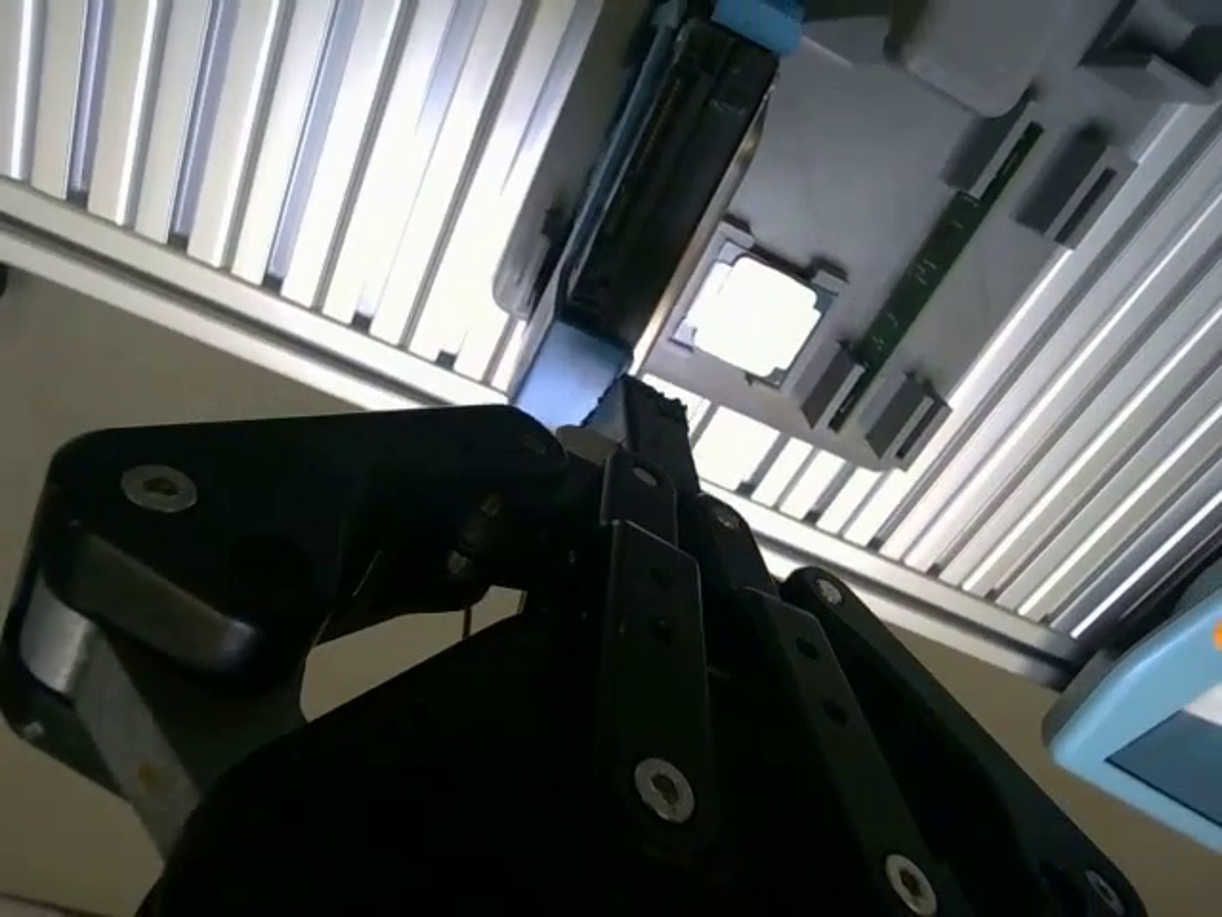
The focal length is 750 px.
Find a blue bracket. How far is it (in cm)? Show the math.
Position in the image: (783, 27)
Edge pixels: (726, 27), (800, 27)
Size in the image = 800 − 726 = 74 px
True size ≈ 1.4 cm
Distance = focal length × true size ÷ size in the image = 750 × 1.4 ÷ 74 = 14.2 cm
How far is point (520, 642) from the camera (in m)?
0.082
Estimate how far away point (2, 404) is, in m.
0.355
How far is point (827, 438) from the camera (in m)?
0.356
